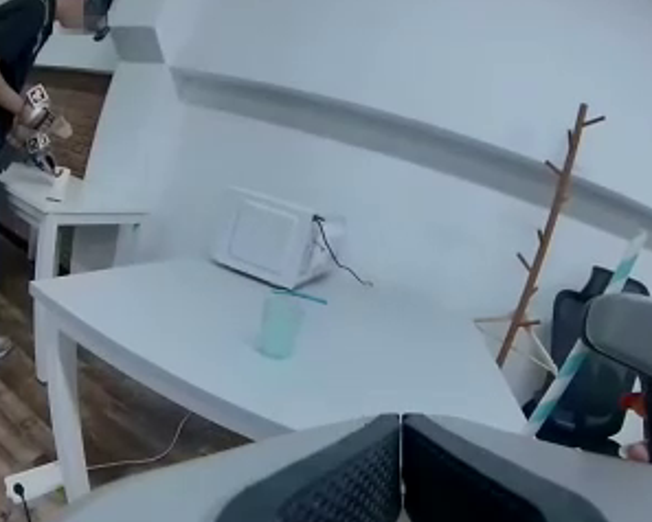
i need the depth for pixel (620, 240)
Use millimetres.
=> about 1150 mm
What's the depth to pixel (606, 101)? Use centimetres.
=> about 101.9 cm
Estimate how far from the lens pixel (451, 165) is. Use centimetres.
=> about 136.6 cm
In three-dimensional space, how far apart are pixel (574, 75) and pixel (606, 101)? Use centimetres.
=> about 18.9 cm
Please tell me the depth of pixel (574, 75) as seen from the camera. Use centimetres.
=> about 105.2 cm
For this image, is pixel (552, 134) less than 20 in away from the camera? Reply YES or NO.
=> NO
